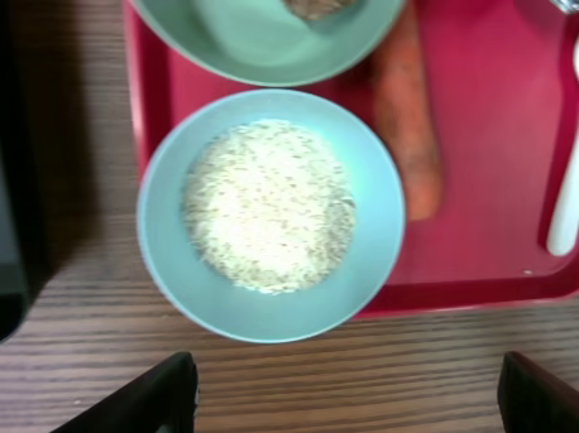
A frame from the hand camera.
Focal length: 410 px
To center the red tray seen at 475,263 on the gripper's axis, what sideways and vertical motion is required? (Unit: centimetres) 8.3 to the right / 6.9 down
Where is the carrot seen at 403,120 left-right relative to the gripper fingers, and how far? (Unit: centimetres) 2.6 to the right
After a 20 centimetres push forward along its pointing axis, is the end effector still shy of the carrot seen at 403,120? No.
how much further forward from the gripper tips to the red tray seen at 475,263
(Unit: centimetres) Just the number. 16.5
